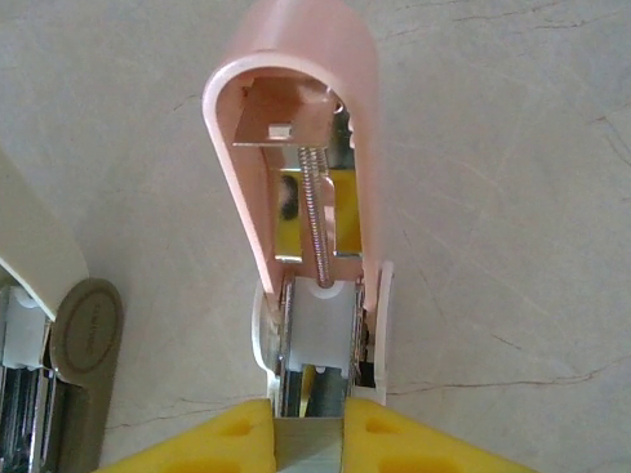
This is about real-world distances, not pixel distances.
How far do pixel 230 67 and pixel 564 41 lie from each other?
0.10m

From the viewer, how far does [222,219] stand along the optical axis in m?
0.13

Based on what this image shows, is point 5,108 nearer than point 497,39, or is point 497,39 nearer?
point 497,39

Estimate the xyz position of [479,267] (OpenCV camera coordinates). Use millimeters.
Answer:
(38, 7, 120)

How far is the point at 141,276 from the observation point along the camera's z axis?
135 millimetres

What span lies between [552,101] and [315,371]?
0.275 feet

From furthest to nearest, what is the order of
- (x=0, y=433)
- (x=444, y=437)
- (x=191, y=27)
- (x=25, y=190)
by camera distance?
(x=191, y=27), (x=0, y=433), (x=25, y=190), (x=444, y=437)

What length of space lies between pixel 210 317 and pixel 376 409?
5.9 centimetres

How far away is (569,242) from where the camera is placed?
11.7 centimetres

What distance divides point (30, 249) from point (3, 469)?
2.31 inches

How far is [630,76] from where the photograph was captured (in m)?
0.12

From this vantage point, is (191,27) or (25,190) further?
(191,27)

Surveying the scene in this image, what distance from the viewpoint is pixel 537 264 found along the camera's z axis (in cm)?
11.8

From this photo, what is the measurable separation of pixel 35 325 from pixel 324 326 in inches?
2.66

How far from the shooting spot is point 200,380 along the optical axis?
129 mm

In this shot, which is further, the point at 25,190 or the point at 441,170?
the point at 441,170

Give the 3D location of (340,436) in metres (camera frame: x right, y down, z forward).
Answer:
(0.004, 0.034, 0.085)

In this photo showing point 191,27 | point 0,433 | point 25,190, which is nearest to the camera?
point 25,190

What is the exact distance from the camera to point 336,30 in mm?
63

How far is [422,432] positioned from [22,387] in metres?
0.09

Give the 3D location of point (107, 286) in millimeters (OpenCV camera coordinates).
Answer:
(-52, 13, 125)

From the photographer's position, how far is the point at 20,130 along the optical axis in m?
0.15

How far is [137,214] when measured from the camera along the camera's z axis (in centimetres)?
13.7
